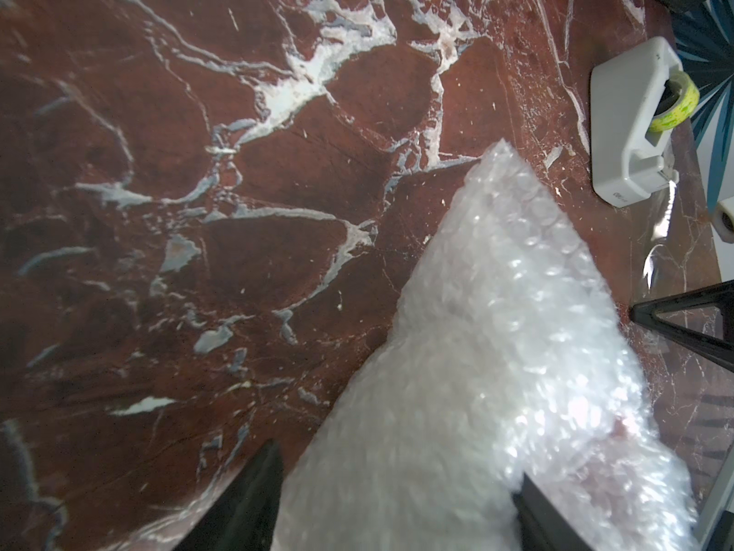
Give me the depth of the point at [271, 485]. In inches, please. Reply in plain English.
The camera is separated from the point at [271, 485] by 3.4 inches.

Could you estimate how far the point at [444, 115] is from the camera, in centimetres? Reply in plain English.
Seen from the camera, the point at [444, 115] lies at a depth of 18.5 centimetres.

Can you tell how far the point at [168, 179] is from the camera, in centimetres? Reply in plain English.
The estimated depth of the point at [168, 179] from the camera is 11.5 centimetres.

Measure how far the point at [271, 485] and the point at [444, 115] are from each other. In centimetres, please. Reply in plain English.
The point at [444, 115] lies at a distance from the point at [271, 485] of about 19.0 centimetres.

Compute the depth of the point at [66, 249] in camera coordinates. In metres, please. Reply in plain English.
The point at [66, 249] sits 0.100 metres from the camera.

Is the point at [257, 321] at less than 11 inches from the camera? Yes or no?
yes

